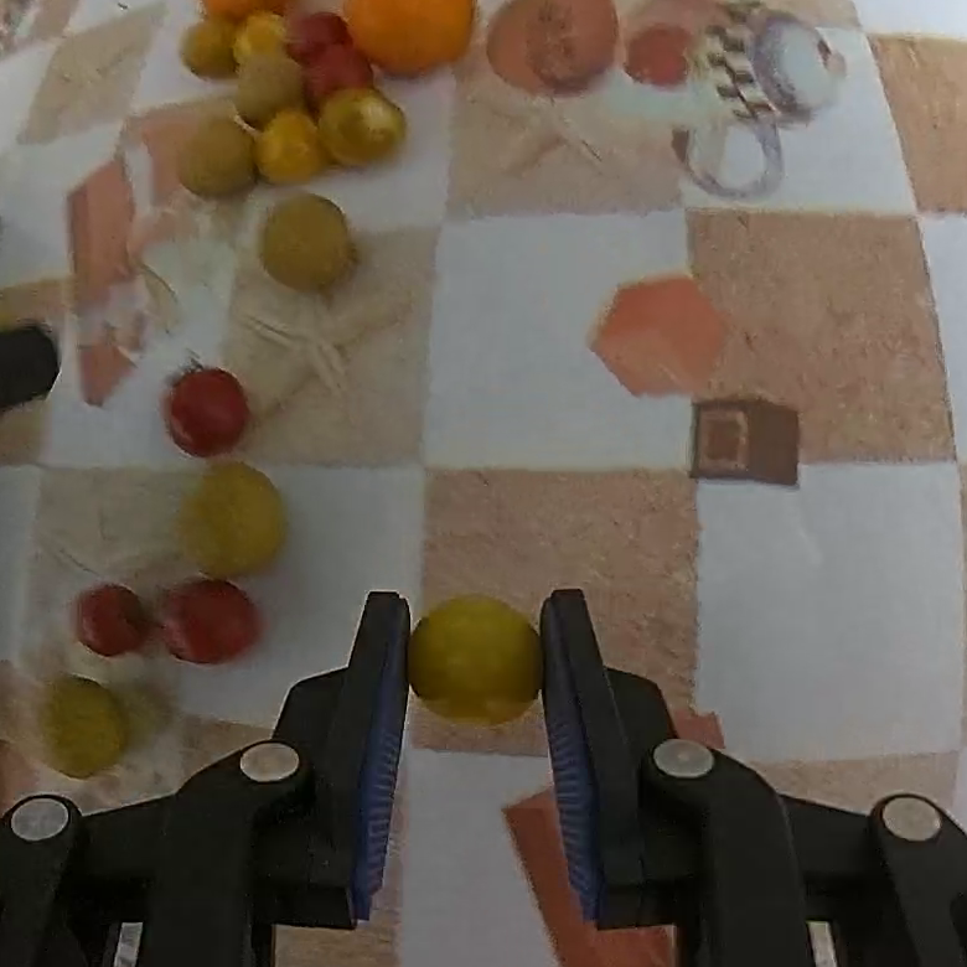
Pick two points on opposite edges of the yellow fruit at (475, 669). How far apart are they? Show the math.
Real span ≈ 2.0 cm
Edge pixels: (475, 595), (475, 723)
Apparent span = 723 − 595 = 128 px
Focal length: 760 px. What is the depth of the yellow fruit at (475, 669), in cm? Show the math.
Depth = focal length × real span ÷ apparent span = 760 × 2.0 ÷ 128 = 11.9 cm
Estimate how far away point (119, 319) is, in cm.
21.8
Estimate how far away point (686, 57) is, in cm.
19.6
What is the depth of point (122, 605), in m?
0.178
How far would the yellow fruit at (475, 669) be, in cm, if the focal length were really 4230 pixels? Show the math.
Depth = focal length × real span ÷ apparent span = 4230 × 2.0 ÷ 128 = 66.1 cm
